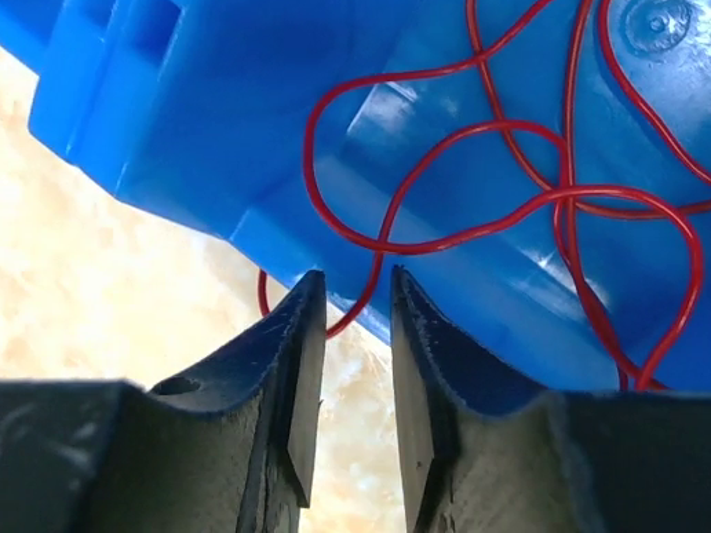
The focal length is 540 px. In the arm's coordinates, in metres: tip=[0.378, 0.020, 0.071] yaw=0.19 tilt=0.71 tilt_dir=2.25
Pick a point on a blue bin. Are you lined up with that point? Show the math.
Blue bin: pixel (207, 51)
Spot straight below the gripper: (366, 273)
Gap right in the picture ~ -0.007 m
Gap up in the picture ~ 0.058 m
Picture right, in the arm's axes = (cos(yaw), sin(yaw)) = (cos(0.19), sin(0.19)) = (0.982, 0.189)
Picture up, in the arm's axes = (-sin(yaw), cos(yaw)) = (-0.189, 0.982)
Move = gap right * picture right + gap up * picture up = -0.007 * (0.982, 0.189) + 0.058 * (-0.189, 0.982) = (-0.018, 0.056) m
Goal = tip + move = (0.378, 0.020) + (-0.018, 0.056) = (0.360, 0.076) m
Distance to move = sqrt((-0.018)**2 + 0.056**2) = 0.059 m
Lined up (within 0.02 m)? 0.059 >= 0.02, so no
